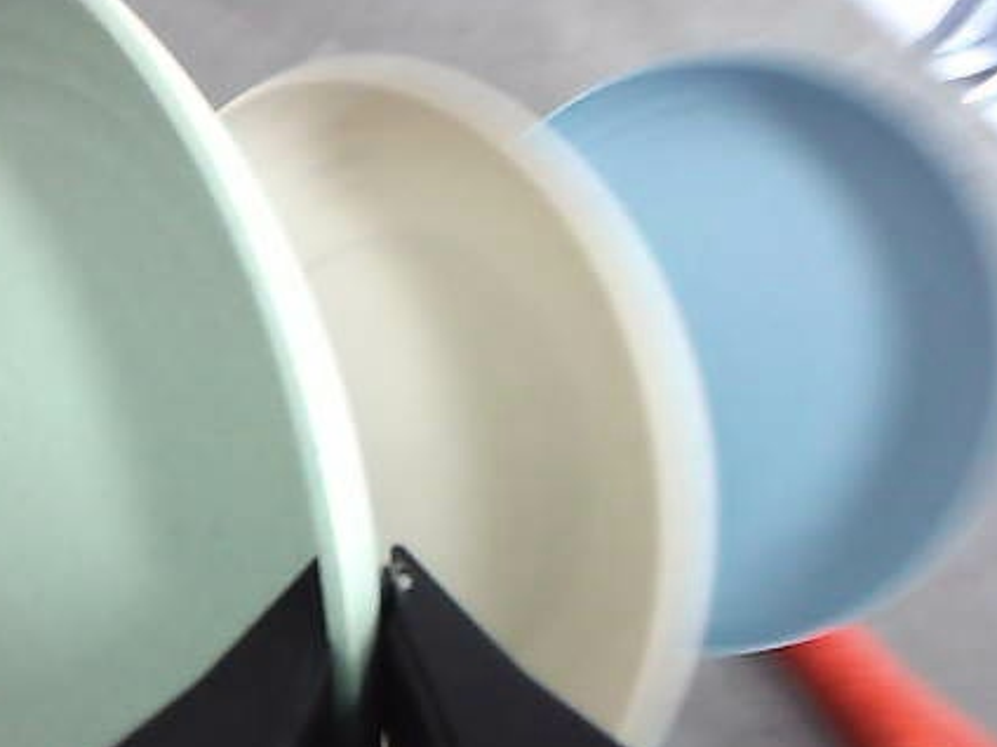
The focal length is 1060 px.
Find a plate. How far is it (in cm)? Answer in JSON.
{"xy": [824, 243], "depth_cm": 34.9}
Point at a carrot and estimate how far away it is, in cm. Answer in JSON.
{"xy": [901, 729], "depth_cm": 39.8}
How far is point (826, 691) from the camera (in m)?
0.413
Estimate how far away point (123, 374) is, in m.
0.164
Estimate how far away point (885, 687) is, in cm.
40.9
